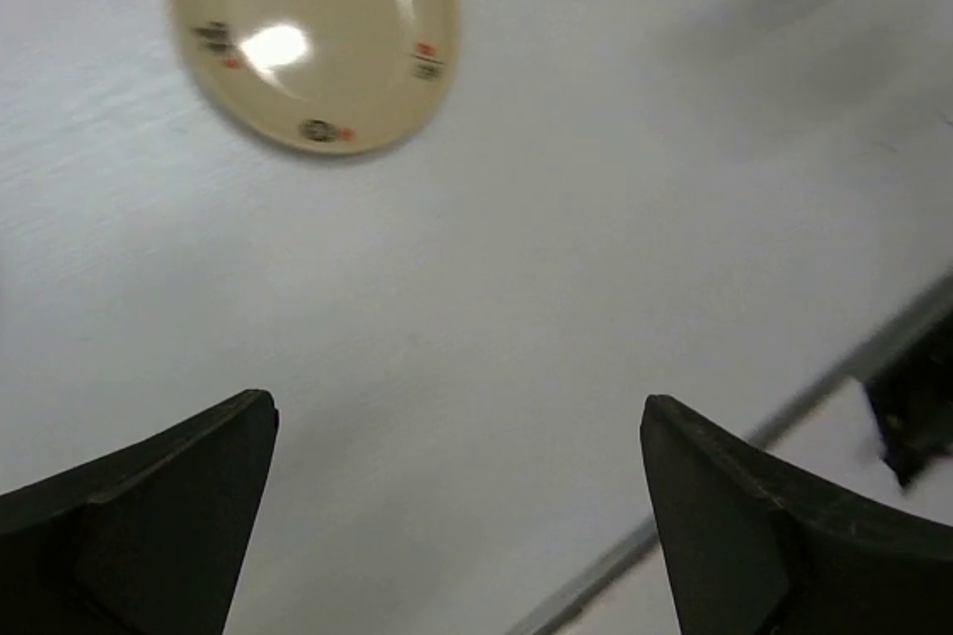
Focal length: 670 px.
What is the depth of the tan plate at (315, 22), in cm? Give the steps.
Actual size ≈ 15.2 cm
Opposite edges: (178, 37), (457, 37)
Size in pixels = 457 − 178 = 279 px
Distance = focal length × actual size ÷ size in pixels = 670 × 15.2 ÷ 279 = 36.5 cm
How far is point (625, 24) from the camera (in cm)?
43.8
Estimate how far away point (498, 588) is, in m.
0.434
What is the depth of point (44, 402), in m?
0.326
